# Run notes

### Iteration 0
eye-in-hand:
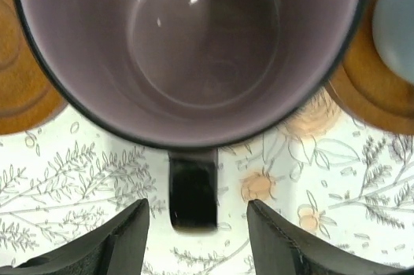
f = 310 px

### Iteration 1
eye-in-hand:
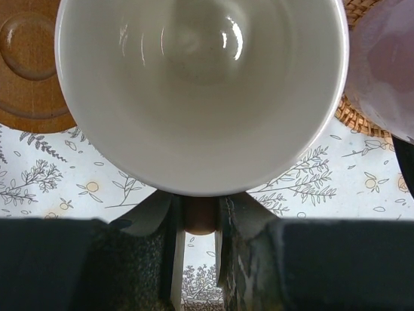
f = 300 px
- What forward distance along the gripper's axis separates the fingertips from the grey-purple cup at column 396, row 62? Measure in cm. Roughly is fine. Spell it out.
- Two centimetres
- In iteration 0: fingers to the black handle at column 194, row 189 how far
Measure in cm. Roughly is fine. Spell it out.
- Five centimetres

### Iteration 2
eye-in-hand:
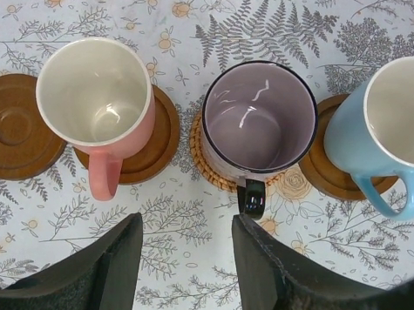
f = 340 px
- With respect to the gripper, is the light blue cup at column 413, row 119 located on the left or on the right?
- Right
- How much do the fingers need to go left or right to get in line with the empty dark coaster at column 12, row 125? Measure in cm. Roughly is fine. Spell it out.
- Left eighteen centimetres

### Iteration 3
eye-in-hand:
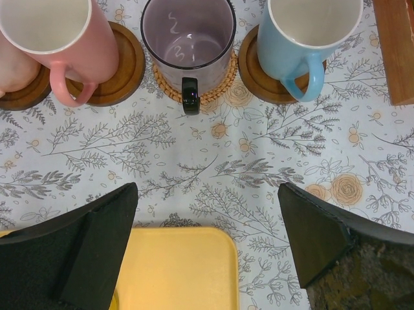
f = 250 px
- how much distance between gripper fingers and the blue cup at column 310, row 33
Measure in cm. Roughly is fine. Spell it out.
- Twenty-four centimetres

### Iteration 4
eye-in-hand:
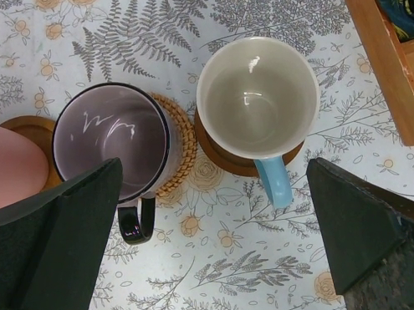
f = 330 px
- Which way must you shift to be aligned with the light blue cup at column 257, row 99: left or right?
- Right
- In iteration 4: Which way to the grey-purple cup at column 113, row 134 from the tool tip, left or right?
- Left
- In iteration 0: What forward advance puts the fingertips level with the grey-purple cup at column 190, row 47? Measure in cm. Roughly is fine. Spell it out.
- Seven centimetres
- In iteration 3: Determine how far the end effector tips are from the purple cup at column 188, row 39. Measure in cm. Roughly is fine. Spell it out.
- Twenty-three centimetres
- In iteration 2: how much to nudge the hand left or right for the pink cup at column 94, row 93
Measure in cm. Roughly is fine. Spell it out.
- Left nine centimetres
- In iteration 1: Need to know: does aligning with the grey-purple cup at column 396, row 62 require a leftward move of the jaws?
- No
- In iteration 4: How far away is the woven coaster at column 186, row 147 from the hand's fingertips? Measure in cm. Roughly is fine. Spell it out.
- Seventeen centimetres
